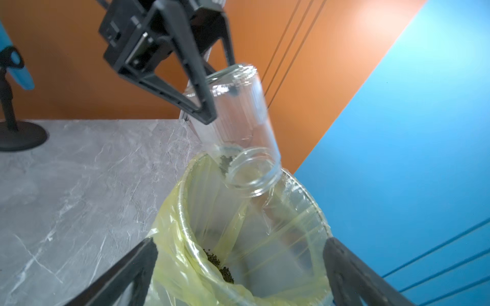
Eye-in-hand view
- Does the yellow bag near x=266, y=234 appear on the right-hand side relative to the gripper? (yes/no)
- yes
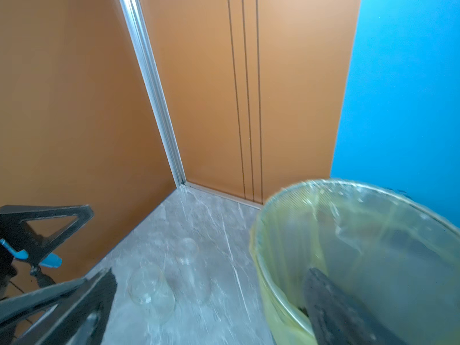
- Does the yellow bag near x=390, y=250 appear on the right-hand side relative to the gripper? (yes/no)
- yes
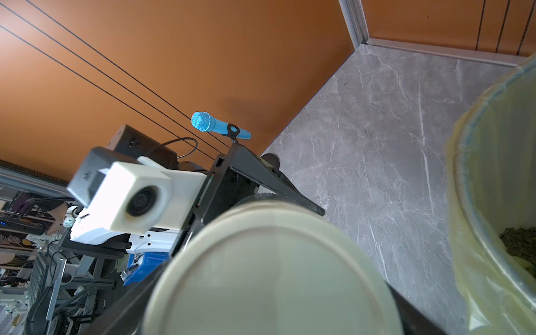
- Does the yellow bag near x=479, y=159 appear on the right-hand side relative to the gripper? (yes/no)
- yes
